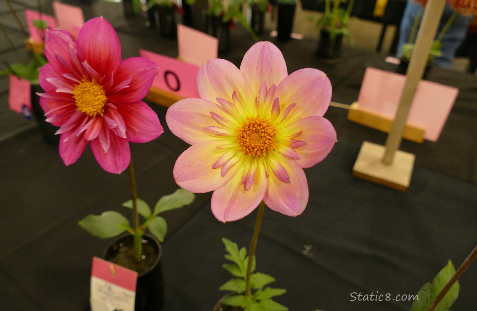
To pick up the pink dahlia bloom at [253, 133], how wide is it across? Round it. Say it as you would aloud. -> Eleven centimetres
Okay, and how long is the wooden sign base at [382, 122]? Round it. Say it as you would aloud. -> Twelve centimetres
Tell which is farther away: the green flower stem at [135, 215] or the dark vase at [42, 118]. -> The dark vase
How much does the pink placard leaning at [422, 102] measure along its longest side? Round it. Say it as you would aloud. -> Twelve centimetres
